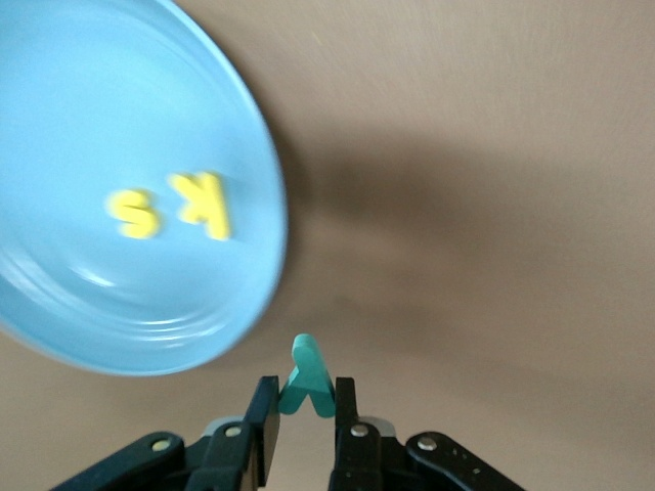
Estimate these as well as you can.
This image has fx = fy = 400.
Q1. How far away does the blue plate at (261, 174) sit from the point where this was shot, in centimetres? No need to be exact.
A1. The camera is 18 cm from the blue plate at (261, 174).

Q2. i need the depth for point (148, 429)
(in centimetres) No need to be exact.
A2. 27 cm or so.

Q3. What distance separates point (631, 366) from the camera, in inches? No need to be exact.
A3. Approximately 8 in.

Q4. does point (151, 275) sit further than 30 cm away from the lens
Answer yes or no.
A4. No

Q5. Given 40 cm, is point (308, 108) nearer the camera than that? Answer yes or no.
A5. Yes

